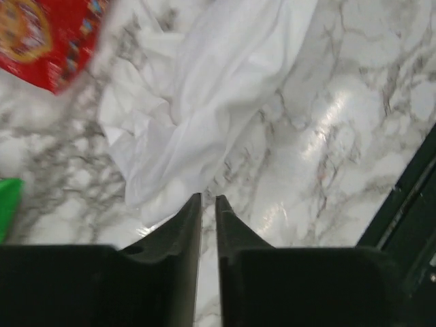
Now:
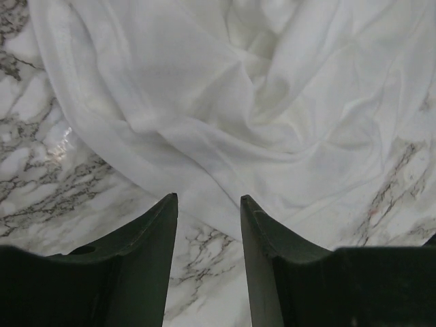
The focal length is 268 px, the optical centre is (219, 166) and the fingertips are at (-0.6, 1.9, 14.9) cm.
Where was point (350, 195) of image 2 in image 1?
[297, 167]
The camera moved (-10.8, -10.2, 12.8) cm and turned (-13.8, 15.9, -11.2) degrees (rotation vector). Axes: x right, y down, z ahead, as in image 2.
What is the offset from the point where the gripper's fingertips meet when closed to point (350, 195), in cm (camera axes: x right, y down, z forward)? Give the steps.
Same point in image 1: (297, 167)
Lens distortion: small
Without the rotation = (297, 167) rotated by (13.8, -15.9, 11.2) degrees = (226, 110)
Parallax in x = 226 − 350 = -124 px
Pixels from centre = 226 − 219 = 7 px
Depth = (focal length × move right − pixels from centre × move ahead) ÷ parallax = (268 × (-10.8) − 7 × 12.8) ÷ (-124) = (-2894.4 − 89.6) ÷ (-124) = -2984 ÷ (-124) = 24.1 cm
Right of the camera = (x − centre x) × depth ÷ focal length = (350 − 219) × 24.1 ÷ 268 = 11.8 cm
Down from the camera = (y − centre y) × depth ÷ focal length = (195 − 166) × 24.1 ÷ 268 = 2.6 cm
From the fingertips = (right, down, depth) − fingertips = (11.8, 2.6, 24.1) − (-0.6, 1.9, 14.9) = (12.4, 0.7, 9.2) cm
Would closing now pinch that exact spot? no
